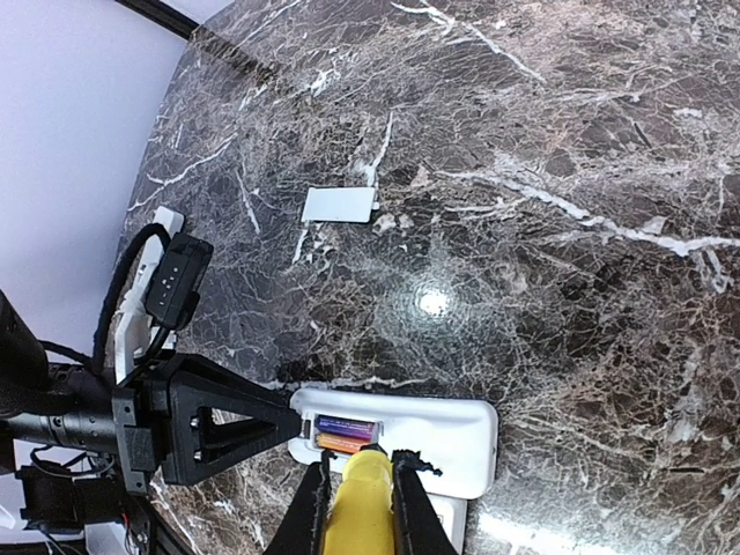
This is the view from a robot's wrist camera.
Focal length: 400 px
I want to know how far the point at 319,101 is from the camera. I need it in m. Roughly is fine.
0.31 m

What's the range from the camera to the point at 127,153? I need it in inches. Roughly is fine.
22 in

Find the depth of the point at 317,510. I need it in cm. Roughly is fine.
7 cm

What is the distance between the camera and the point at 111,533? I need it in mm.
427 mm

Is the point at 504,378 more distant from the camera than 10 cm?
Yes

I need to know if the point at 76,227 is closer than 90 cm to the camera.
Yes

